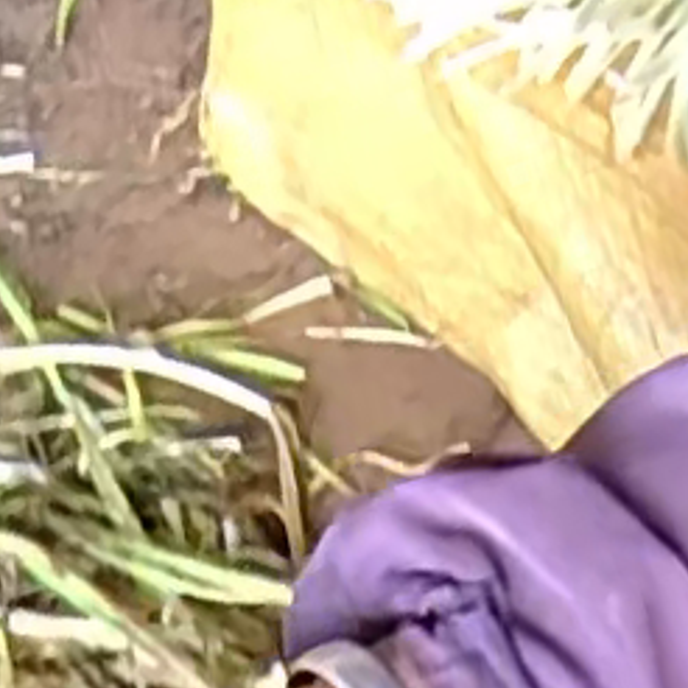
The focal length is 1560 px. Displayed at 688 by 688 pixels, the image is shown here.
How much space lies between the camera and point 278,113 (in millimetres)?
808

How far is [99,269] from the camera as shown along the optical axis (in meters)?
0.843

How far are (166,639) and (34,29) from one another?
490mm

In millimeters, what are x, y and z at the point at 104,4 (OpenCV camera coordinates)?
(-157, -223, 1014)

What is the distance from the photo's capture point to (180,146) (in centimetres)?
90.4

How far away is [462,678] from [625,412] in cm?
7.6

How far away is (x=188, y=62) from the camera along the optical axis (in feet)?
3.140

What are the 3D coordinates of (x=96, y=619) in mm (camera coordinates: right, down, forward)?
(-100, 110, 657)

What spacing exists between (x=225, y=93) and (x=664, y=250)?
12.02 inches

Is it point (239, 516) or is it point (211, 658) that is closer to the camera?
point (211, 658)

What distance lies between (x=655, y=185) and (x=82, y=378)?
0.982 ft

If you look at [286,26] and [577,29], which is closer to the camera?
[577,29]

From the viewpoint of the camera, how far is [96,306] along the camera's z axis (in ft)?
2.640

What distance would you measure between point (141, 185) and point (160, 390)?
0.167 metres

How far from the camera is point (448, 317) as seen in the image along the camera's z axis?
0.765 m

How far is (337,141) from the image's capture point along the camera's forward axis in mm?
788

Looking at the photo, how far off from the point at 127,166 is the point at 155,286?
109 millimetres

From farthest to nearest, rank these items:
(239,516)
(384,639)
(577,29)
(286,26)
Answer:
(286,26) → (239,516) → (577,29) → (384,639)

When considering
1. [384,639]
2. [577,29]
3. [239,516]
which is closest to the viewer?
[384,639]

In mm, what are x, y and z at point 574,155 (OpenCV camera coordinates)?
(95, -77, 632)

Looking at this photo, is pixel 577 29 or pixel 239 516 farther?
pixel 239 516

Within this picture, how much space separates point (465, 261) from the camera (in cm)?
74.6

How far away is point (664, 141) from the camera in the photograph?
60.5 cm
